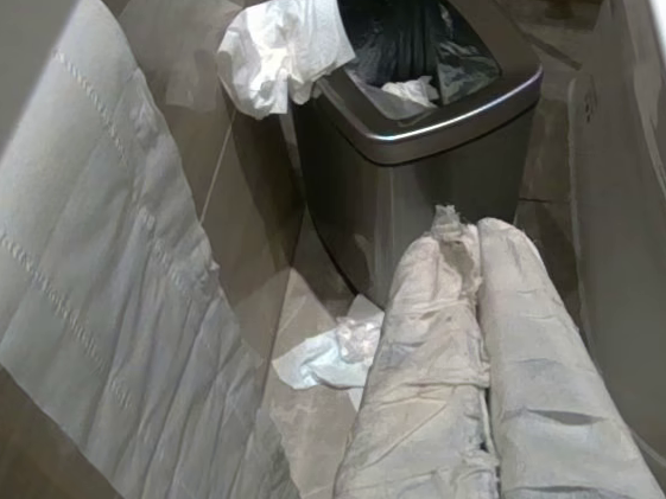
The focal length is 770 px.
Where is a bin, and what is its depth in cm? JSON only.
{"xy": [400, 158], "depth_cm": 62.4}
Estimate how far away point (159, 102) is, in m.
0.507
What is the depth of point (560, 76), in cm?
110.8
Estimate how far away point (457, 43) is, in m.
0.712
